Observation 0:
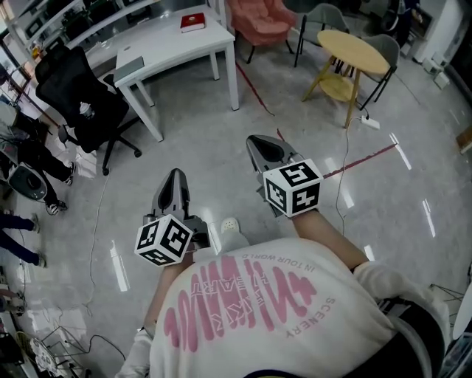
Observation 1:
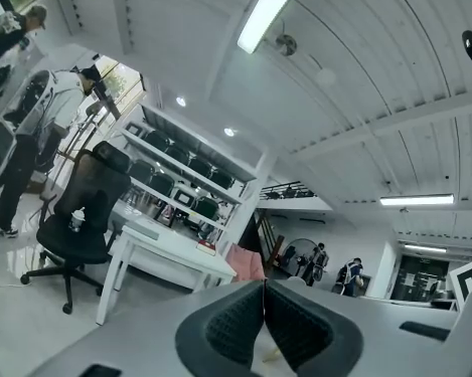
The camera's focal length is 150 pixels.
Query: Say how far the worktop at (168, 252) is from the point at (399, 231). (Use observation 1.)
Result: About 644 cm.
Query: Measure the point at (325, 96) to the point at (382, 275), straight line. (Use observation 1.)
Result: About 550 cm.
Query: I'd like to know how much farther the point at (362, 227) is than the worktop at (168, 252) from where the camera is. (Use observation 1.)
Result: About 301 cm.
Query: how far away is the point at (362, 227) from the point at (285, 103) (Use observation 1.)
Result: About 479 cm.
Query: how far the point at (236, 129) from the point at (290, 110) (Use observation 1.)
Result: About 113 cm.
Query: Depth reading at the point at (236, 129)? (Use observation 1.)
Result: About 305 cm.
